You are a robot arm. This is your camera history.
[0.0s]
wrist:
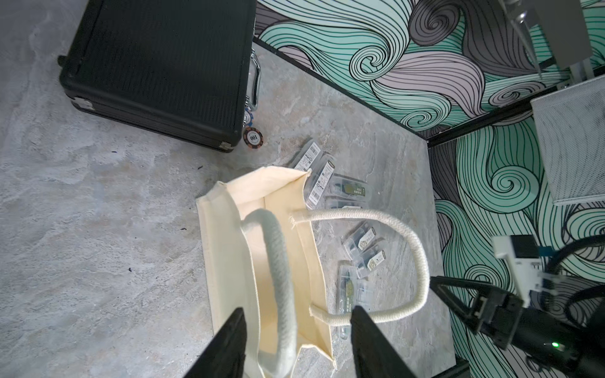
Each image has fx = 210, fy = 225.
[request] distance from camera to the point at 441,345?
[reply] 25.2 inches
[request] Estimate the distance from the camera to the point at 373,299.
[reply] 19.8 inches
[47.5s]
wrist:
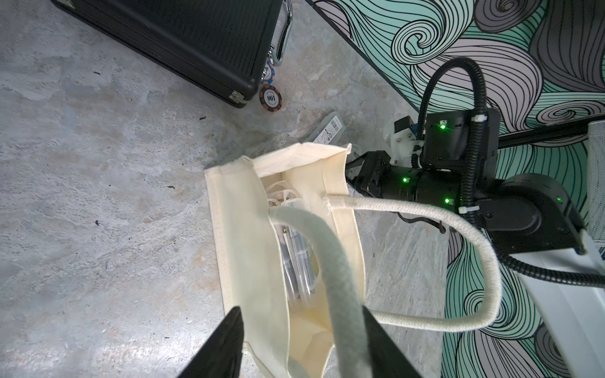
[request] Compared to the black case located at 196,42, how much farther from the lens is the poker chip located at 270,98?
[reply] 4.5 inches
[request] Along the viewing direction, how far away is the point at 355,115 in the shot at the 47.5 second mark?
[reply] 19.1 inches
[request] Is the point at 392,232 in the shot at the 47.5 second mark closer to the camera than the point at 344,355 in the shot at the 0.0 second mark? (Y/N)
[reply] N
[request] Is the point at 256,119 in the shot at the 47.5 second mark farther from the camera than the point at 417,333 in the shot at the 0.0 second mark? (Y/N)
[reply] N
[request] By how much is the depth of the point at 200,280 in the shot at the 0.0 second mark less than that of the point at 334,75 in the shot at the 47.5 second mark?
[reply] 5.2 inches
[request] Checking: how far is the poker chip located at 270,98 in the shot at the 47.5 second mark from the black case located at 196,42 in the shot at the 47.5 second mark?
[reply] 5.3 inches
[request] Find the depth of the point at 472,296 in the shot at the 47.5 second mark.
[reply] 26.8 inches
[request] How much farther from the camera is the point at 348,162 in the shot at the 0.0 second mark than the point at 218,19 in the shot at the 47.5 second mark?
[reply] 12.4 inches
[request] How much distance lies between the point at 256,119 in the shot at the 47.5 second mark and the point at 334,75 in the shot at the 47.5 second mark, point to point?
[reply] 8.7 inches
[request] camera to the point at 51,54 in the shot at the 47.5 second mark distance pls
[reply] 8.3 inches
